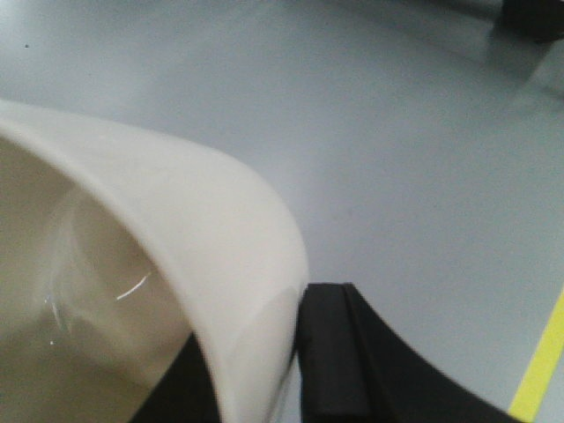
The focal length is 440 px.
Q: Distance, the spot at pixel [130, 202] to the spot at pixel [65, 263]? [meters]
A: 0.108
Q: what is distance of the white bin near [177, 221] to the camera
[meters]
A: 0.098
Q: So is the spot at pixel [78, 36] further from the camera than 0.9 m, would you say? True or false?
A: True.
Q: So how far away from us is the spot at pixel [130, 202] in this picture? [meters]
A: 0.088
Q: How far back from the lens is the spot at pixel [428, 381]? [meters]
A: 0.075
